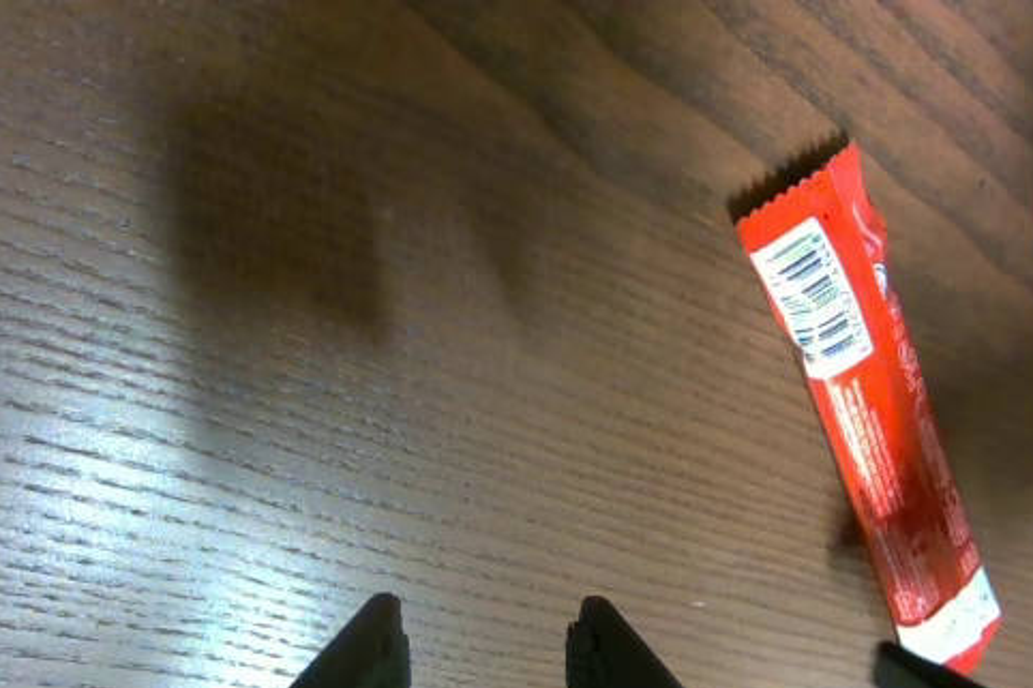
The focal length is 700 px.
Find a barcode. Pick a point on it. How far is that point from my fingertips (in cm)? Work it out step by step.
Where the fingertips would meet: at (474, 632), depth ≈ 9.5 cm
Barcode: at (798, 264), depth ≈ 14.7 cm
Ahead = object depth - fingertip depth = 14.7 - 9.5 = 5.2 cm
Right of the fingertips ≈ 6.8 cm
Down from the fingertips ≈ -6.0 cm
Total distance = √(ahead² + right² + down²) = √(5.2² + 6.8² + (-6.0)²) = 10.5 cm
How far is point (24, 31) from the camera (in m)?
0.10
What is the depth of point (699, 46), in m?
0.13
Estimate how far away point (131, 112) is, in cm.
11.0
